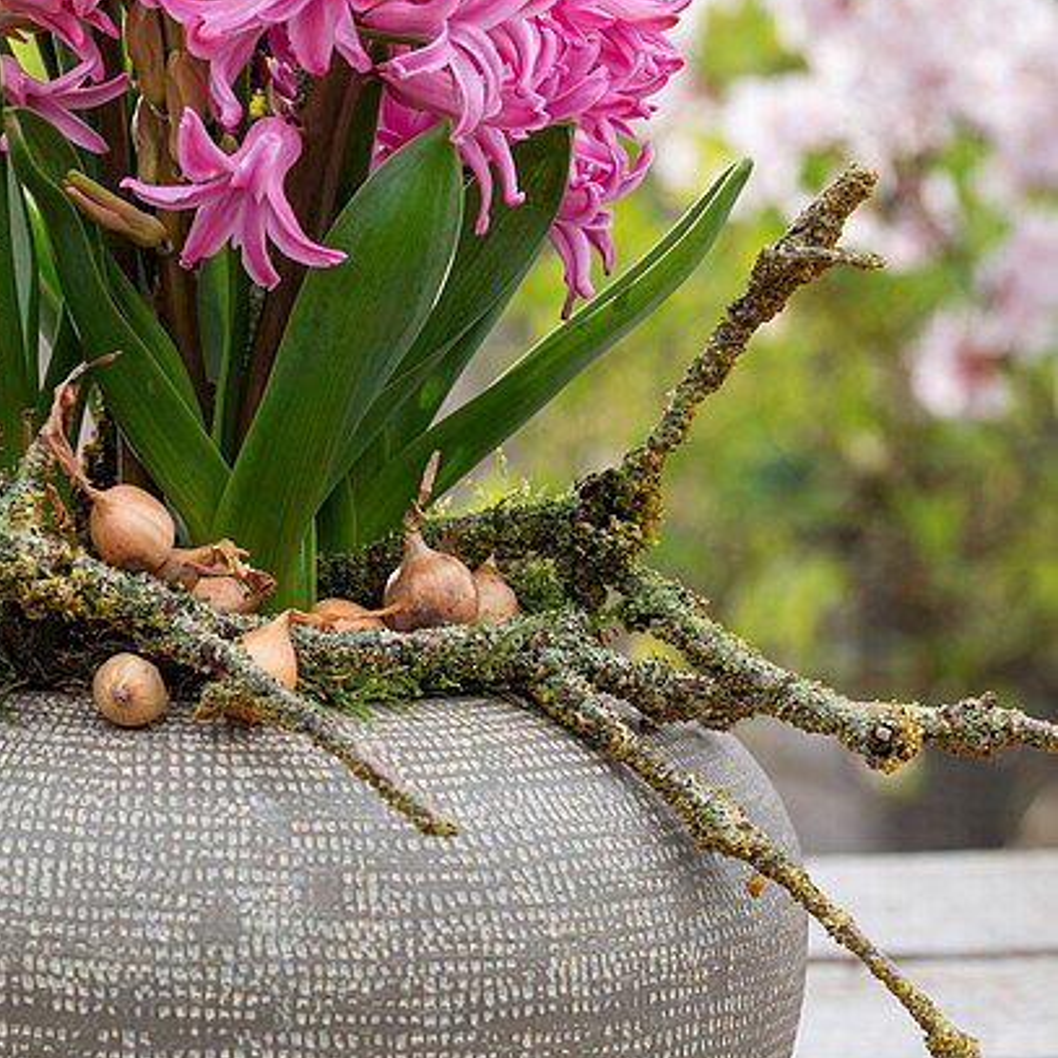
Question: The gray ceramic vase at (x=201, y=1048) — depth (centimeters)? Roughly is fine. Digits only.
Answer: 82

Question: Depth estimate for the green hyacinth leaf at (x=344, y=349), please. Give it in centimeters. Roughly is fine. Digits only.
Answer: 86

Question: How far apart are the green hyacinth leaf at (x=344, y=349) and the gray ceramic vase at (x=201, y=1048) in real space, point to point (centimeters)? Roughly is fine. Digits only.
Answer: 14

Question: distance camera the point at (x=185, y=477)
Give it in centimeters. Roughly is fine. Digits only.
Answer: 89

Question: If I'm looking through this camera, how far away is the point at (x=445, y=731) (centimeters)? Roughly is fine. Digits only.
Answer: 87

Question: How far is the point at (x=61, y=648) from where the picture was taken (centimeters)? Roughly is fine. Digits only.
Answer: 89

